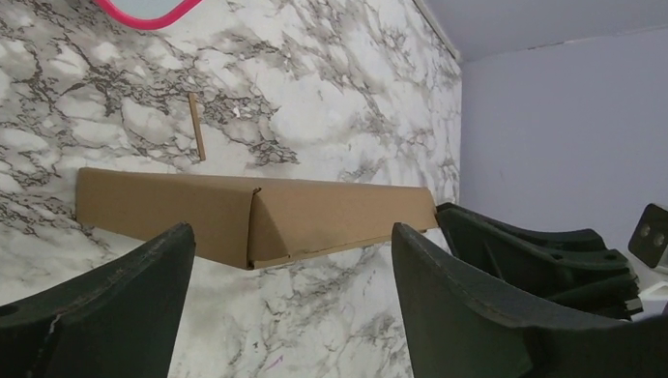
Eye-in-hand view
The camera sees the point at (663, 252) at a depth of 0.292 m.
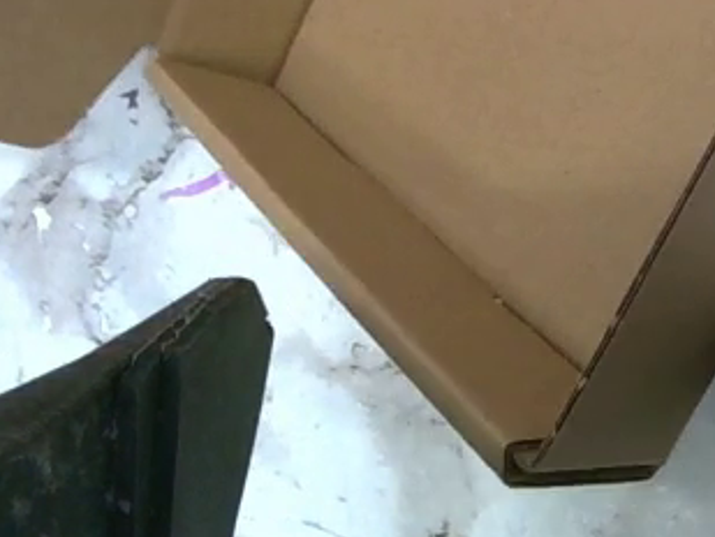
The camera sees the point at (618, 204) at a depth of 0.156 m.
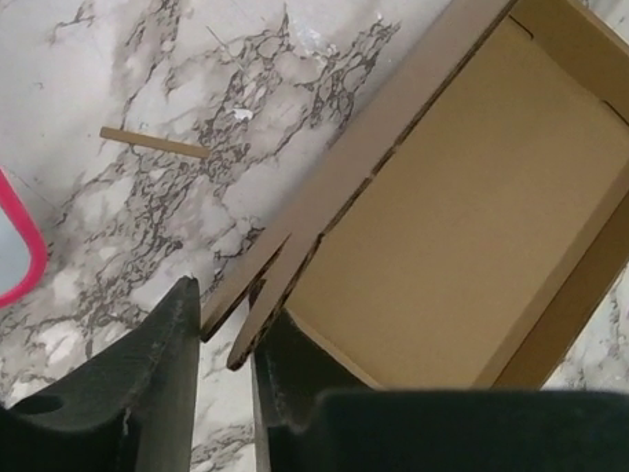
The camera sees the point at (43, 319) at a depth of 0.250 m.
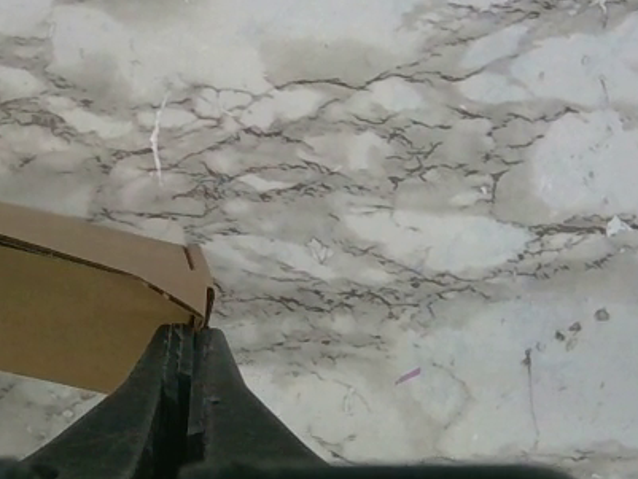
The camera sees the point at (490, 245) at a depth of 0.302 m.
